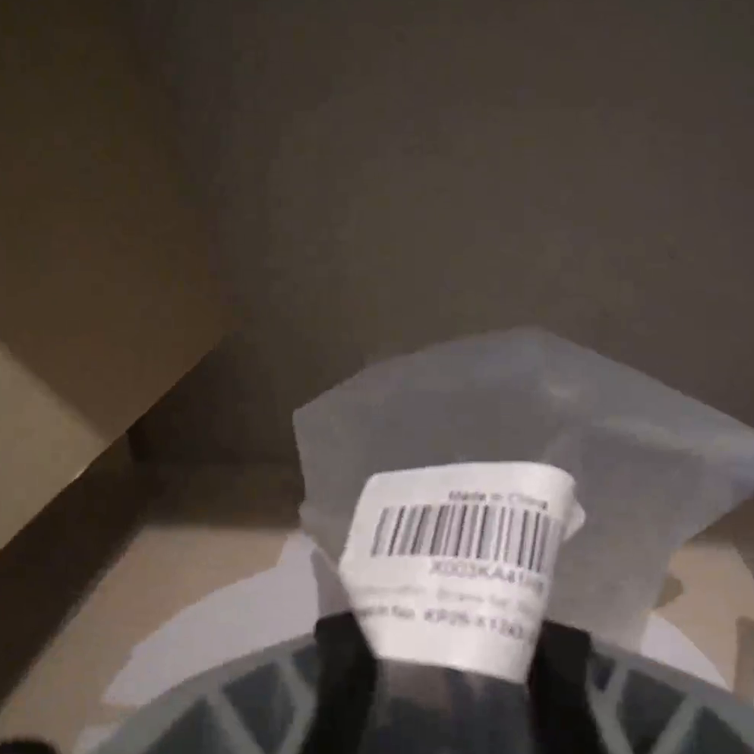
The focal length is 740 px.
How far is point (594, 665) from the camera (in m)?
0.11
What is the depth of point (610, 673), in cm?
10.4
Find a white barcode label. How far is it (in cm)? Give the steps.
Position in the image: (452, 546)
Edge pixels: (346, 542), (552, 576)
Apparent size = sqrt((552 - 346)^2 + (576 - 542)^2) = 209 px
True size: about 3.4 cm
Distance from the camera = focal length * true size / apparent size = 740 * 3.4 / 209 = 12.0 cm
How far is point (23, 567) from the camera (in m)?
0.19
